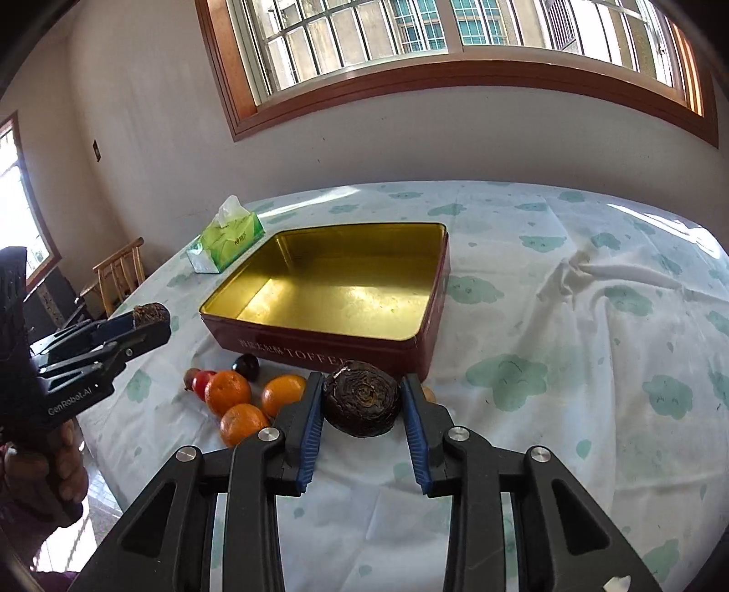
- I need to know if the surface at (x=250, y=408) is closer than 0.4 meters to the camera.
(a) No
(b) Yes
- b
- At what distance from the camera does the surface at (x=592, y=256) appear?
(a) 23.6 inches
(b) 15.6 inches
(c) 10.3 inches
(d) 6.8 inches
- c
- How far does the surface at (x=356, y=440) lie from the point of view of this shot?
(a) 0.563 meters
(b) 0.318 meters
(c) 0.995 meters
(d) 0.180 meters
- d
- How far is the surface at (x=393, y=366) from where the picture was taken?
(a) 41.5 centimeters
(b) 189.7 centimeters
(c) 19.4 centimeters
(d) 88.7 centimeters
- c
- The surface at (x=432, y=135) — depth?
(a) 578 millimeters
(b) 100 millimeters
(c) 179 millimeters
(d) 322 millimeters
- a
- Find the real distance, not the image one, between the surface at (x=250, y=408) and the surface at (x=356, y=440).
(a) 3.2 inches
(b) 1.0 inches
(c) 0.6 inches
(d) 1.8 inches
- a
